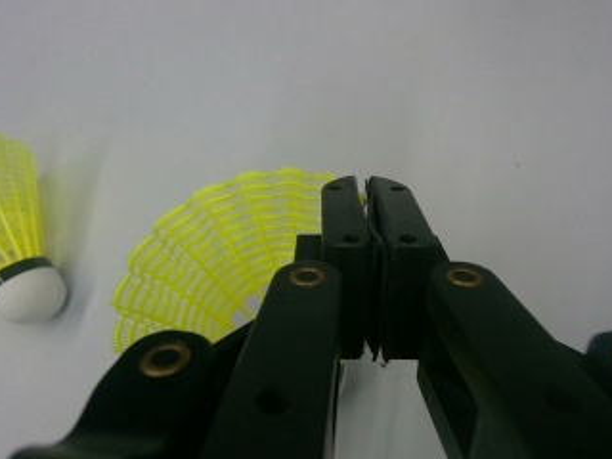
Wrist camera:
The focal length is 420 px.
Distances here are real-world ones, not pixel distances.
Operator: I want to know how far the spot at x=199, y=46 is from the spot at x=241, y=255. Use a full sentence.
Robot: A straight line from the spot at x=199, y=46 to the spot at x=241, y=255 would be 13.3 centimetres long.
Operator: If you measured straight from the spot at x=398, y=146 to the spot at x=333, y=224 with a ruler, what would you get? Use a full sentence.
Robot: From the spot at x=398, y=146 to the spot at x=333, y=224 it is 9.5 centimetres.
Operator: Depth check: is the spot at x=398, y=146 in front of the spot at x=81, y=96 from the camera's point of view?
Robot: Yes.
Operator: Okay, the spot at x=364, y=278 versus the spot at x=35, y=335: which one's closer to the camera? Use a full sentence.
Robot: Between the spot at x=364, y=278 and the spot at x=35, y=335, the lens is nearest to the spot at x=364, y=278.
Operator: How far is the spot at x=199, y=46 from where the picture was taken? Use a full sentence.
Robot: From where the picture was taken, the spot at x=199, y=46 is about 22.5 centimetres away.
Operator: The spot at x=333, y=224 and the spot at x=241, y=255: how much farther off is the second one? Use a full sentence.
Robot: Subtracting the depth of the spot at x=333, y=224 from that of the spot at x=241, y=255 gives 6.3 centimetres.
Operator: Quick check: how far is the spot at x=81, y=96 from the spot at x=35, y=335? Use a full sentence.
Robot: Measured in 3D, the distance from the spot at x=81, y=96 to the spot at x=35, y=335 is 13.1 centimetres.
